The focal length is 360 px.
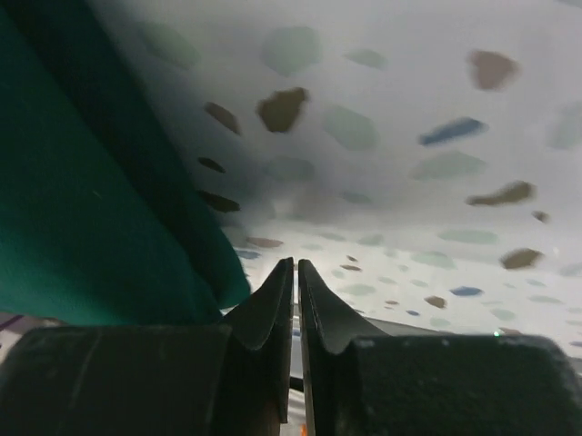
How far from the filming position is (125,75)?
0.328 ft

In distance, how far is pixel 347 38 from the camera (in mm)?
77

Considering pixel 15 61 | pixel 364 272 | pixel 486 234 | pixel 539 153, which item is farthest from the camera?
pixel 364 272

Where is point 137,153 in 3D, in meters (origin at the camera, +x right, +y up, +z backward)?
(-0.050, 0.022, -0.110)

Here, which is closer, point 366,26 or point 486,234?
point 366,26

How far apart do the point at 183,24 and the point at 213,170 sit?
6.0 centimetres

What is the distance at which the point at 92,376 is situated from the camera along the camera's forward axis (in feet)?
0.102

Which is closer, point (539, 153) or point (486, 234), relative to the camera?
point (539, 153)

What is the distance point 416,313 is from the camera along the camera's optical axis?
0.236m

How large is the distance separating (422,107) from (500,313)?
162 mm

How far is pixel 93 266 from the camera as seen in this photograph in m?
0.088

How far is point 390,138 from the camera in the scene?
3.98 inches

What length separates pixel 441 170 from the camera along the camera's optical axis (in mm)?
108

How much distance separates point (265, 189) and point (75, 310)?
0.247ft

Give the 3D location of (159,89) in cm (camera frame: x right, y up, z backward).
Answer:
(-4.1, 3.9, -10.4)

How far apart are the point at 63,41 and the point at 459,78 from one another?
0.303 ft

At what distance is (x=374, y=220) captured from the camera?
5.60 inches
